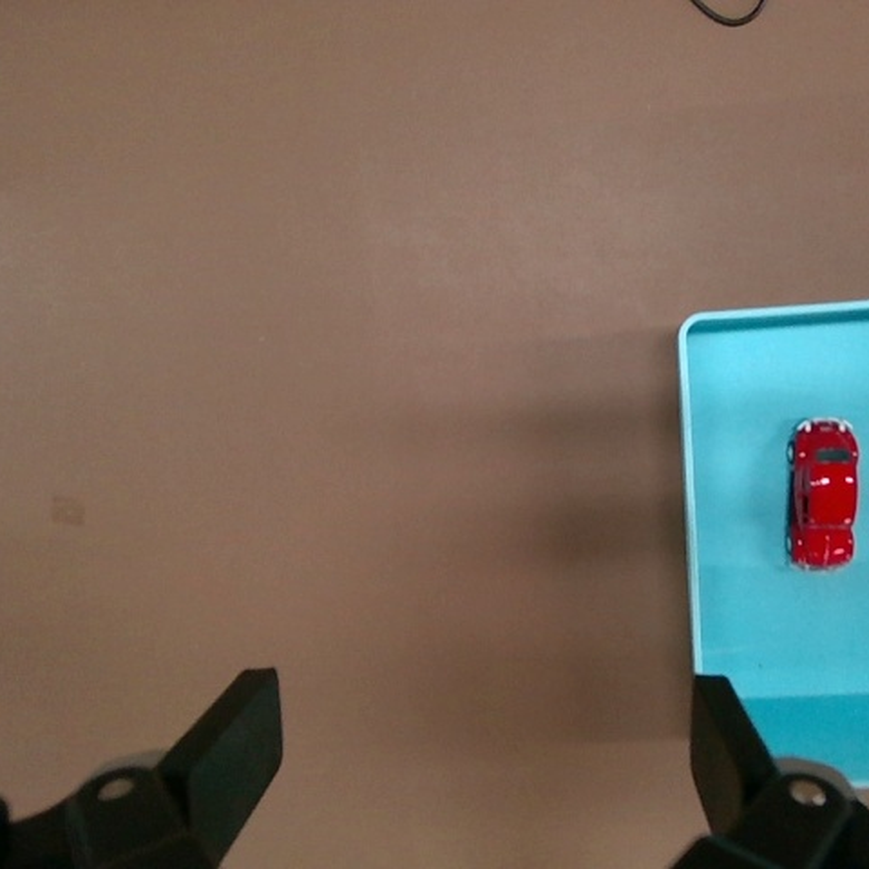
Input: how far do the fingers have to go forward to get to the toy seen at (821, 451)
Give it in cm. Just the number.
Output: 33.1
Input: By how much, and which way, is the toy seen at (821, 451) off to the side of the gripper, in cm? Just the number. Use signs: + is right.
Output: 21.3
